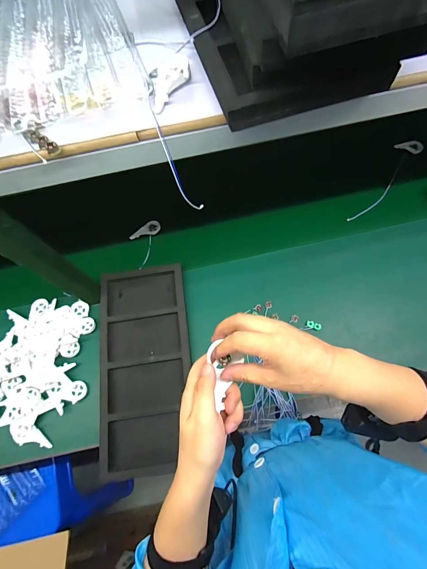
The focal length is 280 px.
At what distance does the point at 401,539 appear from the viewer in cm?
22.9

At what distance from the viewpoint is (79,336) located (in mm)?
740

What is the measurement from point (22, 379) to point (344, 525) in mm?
734

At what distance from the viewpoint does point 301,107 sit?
35.4 cm

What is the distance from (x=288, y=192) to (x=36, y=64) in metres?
0.821

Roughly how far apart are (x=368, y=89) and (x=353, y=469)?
476mm

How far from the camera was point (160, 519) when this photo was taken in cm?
30.5

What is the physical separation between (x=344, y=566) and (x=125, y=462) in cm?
52.9

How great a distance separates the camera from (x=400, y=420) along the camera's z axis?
0.303 m

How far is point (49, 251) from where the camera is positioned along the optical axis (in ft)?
1.829

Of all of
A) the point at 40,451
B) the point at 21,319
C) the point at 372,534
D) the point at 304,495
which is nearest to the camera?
the point at 372,534

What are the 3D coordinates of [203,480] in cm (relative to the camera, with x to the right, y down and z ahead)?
(-1.0, 19.6, 28.1)

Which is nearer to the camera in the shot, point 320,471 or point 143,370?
point 320,471

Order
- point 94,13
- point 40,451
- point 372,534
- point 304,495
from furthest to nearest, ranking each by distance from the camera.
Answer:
point 40,451 → point 94,13 → point 304,495 → point 372,534

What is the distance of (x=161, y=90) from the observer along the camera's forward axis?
1.308 ft

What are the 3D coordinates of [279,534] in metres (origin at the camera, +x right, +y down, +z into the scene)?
(0.066, 0.248, 0.276)

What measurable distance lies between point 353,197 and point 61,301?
3.269 ft

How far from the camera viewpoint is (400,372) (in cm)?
31.1

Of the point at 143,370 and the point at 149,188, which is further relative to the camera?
the point at 149,188

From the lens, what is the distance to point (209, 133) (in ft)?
1.390

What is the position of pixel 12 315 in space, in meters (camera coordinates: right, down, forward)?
(-0.536, 0.083, 0.769)

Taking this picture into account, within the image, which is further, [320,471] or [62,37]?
[62,37]

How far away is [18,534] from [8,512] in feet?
0.215
